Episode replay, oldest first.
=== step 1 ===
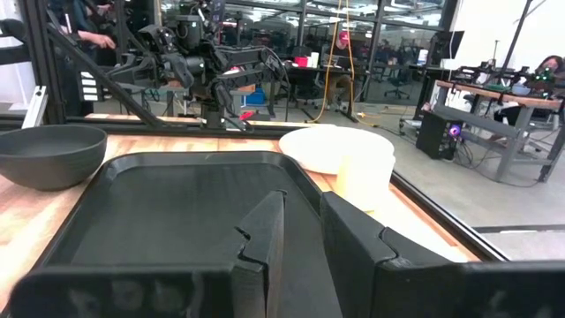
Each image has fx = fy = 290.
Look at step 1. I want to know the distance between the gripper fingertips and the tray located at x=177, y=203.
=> Approximately 0.369 m
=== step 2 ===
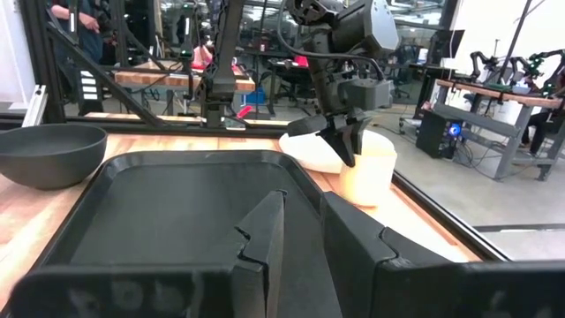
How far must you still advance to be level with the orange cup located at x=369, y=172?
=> Approximately 0.321 m
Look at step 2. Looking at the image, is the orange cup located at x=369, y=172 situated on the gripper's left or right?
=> Right
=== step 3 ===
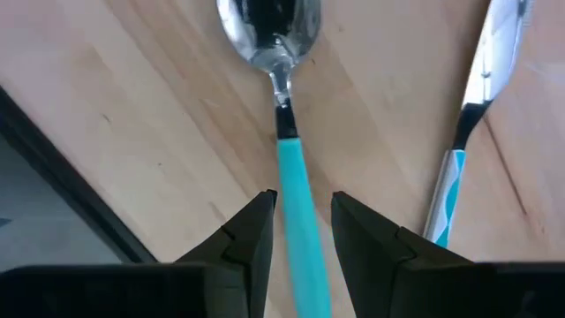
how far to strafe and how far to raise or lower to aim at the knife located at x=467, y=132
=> Right 0.070 m / up 0.023 m
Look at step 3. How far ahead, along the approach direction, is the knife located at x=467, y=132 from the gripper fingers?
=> Approximately 0.023 m
